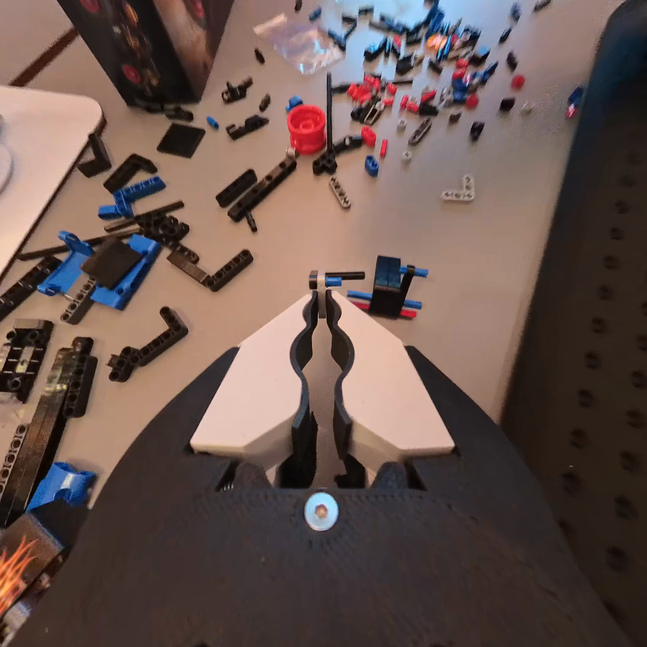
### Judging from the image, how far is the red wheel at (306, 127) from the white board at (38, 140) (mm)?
Somewhere around 245 mm.

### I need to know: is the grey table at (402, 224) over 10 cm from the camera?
yes

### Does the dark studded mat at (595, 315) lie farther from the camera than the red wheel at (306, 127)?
no

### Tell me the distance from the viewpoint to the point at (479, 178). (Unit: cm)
About 21.2 cm.

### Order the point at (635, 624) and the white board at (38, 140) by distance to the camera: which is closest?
The point at (635, 624) is closer to the camera.

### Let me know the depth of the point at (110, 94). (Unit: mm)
It's about 265 mm away.

